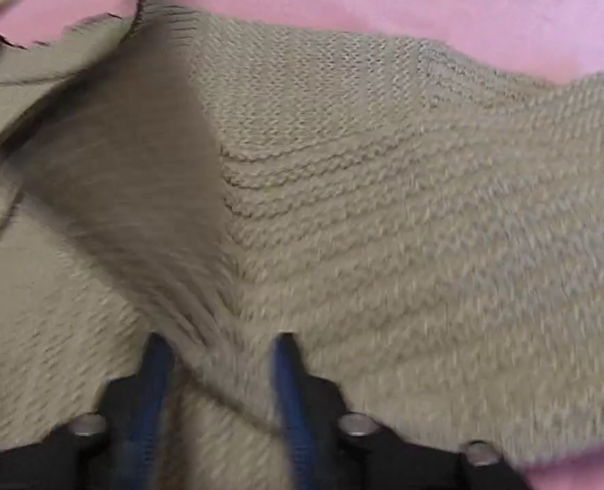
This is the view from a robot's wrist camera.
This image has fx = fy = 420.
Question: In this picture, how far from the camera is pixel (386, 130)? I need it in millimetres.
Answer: Approx. 169 mm

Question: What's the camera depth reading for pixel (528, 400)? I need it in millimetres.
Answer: Approx. 109 mm

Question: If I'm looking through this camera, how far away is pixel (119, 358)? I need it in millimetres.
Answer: Approx. 131 mm

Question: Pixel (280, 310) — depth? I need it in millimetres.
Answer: Approx. 137 mm

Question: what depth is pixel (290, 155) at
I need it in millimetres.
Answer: Approx. 168 mm

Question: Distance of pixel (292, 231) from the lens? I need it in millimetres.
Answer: Approx. 151 mm

